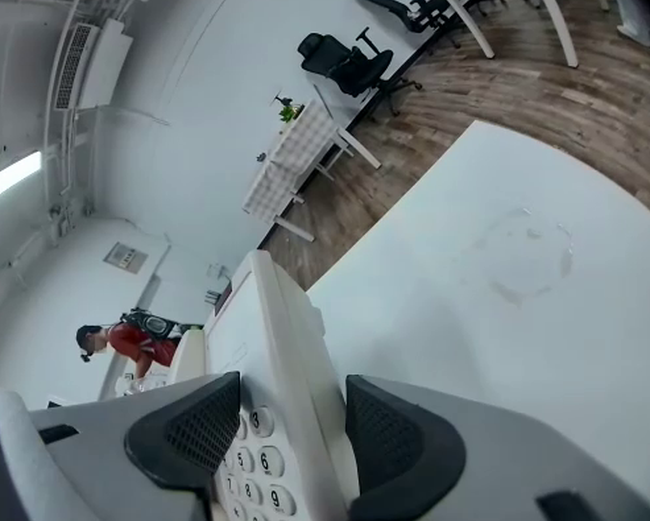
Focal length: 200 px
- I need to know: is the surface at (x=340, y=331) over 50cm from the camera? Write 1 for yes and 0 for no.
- 0
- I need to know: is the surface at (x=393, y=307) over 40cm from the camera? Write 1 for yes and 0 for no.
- 0
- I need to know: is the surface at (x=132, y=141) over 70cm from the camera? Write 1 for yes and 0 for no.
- 1
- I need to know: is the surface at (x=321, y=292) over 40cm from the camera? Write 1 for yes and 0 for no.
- 0
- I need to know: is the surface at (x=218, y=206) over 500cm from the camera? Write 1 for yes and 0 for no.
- 0
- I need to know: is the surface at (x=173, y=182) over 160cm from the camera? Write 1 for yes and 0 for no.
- 1
